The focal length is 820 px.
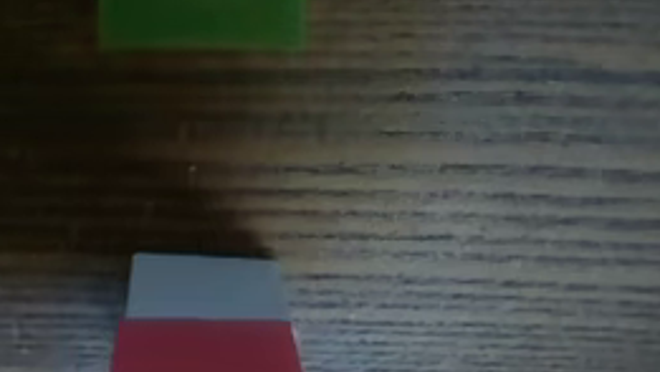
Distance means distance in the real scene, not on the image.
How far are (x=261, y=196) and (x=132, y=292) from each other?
0.028 metres

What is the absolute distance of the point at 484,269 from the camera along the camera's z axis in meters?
0.153

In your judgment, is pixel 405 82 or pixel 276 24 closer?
pixel 276 24

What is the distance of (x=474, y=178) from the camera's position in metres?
0.147

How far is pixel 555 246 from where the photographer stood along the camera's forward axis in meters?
0.154

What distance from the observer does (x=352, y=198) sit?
0.144 m

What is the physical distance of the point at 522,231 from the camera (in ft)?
0.498

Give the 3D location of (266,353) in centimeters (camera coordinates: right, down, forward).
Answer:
(-0.9, 2.3, 11.4)

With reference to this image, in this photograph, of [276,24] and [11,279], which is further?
[11,279]

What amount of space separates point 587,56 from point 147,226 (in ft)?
0.251

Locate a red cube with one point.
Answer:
(206, 368)

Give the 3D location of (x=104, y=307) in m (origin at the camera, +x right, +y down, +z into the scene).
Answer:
(-0.040, 0.021, 0.141)

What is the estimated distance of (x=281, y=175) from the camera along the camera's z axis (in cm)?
14.0

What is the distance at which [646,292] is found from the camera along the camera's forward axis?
0.160 m

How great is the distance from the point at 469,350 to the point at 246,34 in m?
0.078

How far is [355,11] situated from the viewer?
135mm

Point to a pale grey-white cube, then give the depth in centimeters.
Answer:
(206, 284), 13.1 centimeters

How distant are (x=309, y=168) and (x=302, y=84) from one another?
0.014 m

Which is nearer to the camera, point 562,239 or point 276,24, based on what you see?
point 276,24
